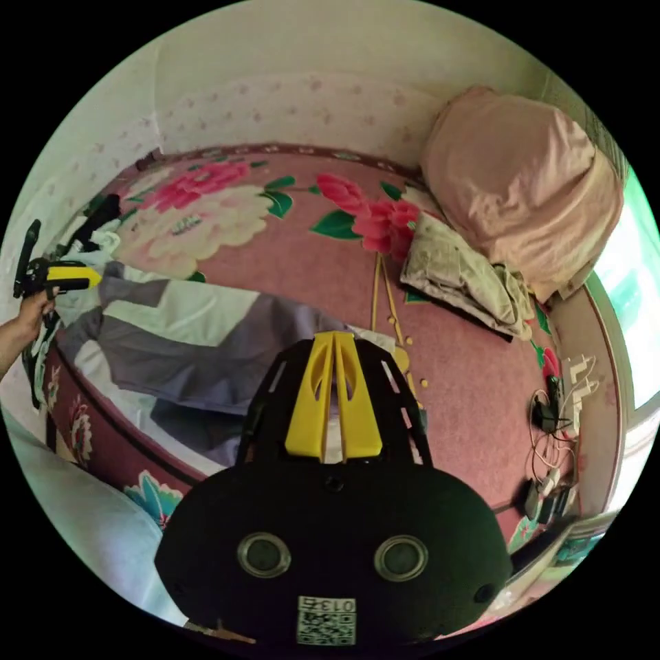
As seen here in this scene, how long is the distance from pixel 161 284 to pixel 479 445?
0.69 meters

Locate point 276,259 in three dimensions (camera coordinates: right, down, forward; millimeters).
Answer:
(-126, -176, 414)

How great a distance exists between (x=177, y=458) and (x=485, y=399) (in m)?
0.58

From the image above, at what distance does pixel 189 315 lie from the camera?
0.881ft

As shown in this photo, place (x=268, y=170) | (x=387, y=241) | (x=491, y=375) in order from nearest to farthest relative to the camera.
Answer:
(x=491, y=375) → (x=387, y=241) → (x=268, y=170)

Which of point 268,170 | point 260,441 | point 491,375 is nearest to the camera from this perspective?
point 260,441

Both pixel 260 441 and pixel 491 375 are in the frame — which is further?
pixel 491 375

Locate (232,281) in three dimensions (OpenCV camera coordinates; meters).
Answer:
(-0.210, -0.116, 0.369)

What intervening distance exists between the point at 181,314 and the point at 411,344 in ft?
1.39

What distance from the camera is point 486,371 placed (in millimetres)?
359

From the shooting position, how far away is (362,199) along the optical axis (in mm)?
623

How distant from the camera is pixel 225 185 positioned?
58.9 centimetres

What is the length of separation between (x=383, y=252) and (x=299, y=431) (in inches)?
20.38

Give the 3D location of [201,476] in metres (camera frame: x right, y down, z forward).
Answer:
(-0.194, 0.209, 0.205)

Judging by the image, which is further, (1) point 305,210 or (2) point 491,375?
(1) point 305,210

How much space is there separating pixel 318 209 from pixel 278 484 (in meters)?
0.67

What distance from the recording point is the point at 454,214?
61.9cm

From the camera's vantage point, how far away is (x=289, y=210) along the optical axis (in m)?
0.52

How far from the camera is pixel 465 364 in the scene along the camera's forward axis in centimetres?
36.1

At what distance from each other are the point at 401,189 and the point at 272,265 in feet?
2.62

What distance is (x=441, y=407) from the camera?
314 millimetres

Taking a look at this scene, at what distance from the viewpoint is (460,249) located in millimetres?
371
